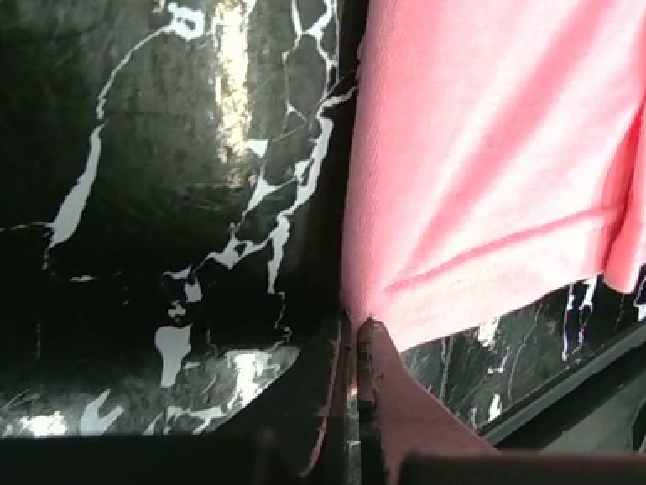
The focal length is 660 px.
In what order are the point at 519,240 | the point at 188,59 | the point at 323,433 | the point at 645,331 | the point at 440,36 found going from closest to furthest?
the point at 323,433, the point at 188,59, the point at 440,36, the point at 519,240, the point at 645,331

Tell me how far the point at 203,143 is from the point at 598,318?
0.201 meters

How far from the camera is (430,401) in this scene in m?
0.094

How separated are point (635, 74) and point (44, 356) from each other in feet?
0.537

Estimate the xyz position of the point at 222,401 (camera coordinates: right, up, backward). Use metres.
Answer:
(-0.021, -0.034, -0.140)

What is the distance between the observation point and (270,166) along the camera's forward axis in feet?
0.396

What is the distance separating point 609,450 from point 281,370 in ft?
0.903

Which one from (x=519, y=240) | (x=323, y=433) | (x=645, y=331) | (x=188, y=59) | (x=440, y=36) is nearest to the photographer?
(x=323, y=433)

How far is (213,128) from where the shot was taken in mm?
110

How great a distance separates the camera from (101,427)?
123mm

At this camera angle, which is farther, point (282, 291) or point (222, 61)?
point (282, 291)

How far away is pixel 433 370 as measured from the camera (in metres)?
0.191

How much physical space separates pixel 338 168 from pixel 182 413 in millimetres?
59

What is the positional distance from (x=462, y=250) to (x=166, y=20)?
0.092 m

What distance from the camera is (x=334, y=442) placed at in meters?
0.079

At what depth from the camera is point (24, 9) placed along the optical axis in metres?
0.086

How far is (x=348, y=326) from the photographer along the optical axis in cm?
13.9

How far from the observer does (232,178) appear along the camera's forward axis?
11.7cm

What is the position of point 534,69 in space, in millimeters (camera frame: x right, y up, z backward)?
(49, 40, -149)

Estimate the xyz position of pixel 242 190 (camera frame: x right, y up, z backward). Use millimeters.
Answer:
(-14, 9, -120)

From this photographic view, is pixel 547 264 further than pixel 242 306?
Yes

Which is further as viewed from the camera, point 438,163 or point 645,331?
point 645,331

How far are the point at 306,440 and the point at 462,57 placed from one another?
0.088m
